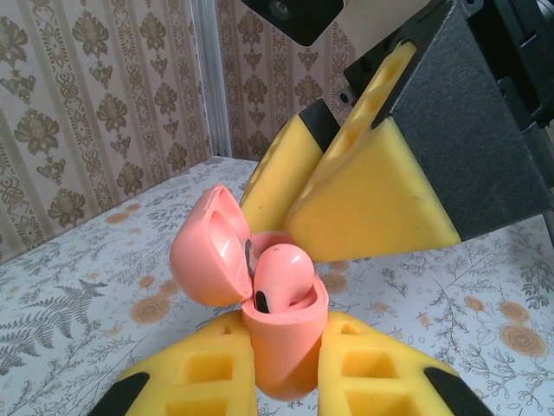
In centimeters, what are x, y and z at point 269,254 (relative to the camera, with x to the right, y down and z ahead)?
(-0.3, 1.1, 8.3)

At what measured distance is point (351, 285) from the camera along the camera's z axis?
1.373 feet

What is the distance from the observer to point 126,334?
0.36 metres

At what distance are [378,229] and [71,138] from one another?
0.65 meters

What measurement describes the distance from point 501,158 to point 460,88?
0.79 inches

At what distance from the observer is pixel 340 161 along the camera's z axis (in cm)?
8.7

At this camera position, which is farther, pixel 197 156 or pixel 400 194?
pixel 197 156

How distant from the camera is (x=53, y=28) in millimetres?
530

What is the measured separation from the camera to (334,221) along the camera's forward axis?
89 millimetres

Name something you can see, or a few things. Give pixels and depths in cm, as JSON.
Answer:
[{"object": "open pink case", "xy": [289, 342], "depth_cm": 7.4}]

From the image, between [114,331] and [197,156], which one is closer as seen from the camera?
[114,331]

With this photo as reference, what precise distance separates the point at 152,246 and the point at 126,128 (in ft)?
0.98

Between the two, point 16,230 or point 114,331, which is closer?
point 114,331

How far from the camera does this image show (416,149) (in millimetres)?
75

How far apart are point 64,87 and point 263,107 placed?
42.4 centimetres

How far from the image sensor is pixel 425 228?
78 mm

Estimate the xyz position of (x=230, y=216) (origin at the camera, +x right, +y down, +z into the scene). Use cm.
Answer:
(-1.6, 0.3, 11.1)

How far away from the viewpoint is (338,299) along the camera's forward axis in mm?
399
